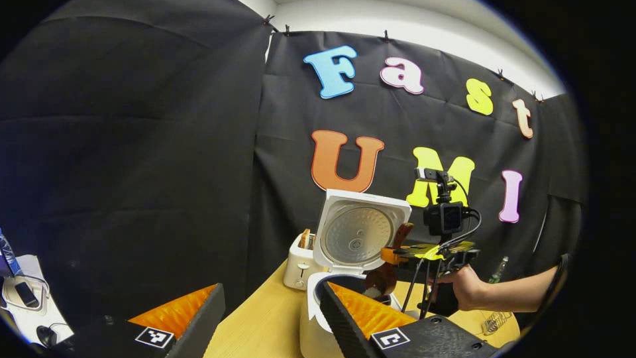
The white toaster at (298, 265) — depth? 578 millimetres
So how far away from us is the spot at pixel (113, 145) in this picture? 345 millimetres
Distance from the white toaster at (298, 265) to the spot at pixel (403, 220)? 335 millimetres
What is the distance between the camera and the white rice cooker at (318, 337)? 254 millimetres
